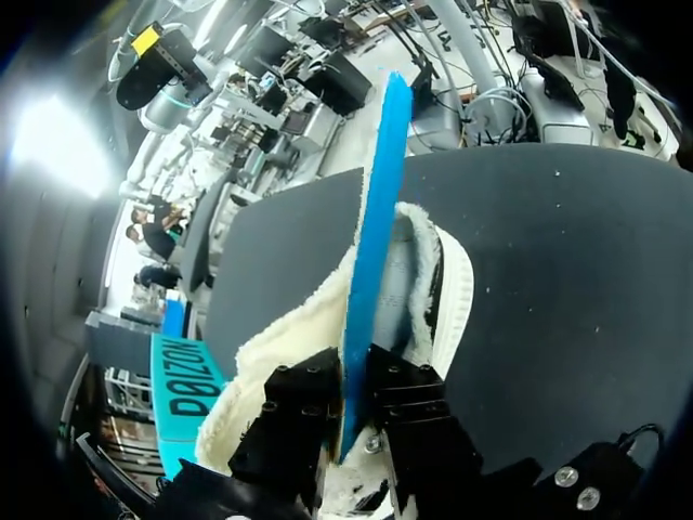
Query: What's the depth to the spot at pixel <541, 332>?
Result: Around 10.0cm.
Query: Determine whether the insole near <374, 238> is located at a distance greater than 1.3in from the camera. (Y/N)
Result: Y.
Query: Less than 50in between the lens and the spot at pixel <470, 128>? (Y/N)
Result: Y.
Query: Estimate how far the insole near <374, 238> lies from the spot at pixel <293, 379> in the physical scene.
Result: Around 6.0cm.
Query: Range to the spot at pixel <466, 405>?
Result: Around 11.7cm.
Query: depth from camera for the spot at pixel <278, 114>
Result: Around 175.2cm.
